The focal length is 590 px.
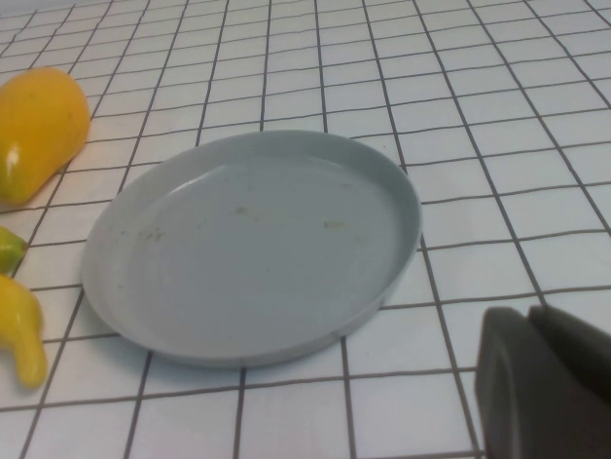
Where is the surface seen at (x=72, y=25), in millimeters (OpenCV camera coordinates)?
(-284, -248, 731)

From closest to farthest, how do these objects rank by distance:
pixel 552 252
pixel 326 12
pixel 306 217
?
pixel 552 252
pixel 306 217
pixel 326 12

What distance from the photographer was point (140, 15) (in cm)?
73.1

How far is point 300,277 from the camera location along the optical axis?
0.339m

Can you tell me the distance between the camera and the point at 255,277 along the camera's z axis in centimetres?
34.3

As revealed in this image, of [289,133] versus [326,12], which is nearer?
[289,133]

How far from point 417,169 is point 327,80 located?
0.165 metres

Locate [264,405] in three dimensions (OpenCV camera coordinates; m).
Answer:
(-0.020, 0.085, 0.283)

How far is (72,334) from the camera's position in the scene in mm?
335

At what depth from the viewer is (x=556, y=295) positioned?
31.4 centimetres

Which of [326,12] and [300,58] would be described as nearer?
[300,58]

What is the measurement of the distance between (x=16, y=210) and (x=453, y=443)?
0.348 meters

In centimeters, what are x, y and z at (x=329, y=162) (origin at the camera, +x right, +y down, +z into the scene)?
(1.7, -4.8, 41.8)

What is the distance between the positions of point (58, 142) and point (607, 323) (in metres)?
0.384

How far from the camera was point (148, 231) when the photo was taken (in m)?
0.388

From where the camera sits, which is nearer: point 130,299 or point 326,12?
point 130,299

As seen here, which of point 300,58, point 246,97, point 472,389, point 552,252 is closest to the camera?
point 472,389

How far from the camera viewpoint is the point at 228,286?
34.1 centimetres

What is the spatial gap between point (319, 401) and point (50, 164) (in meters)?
0.285

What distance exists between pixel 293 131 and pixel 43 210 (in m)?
0.191

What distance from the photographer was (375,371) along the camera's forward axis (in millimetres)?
290

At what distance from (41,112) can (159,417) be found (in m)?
0.264

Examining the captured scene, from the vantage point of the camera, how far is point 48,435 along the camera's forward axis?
0.941 feet
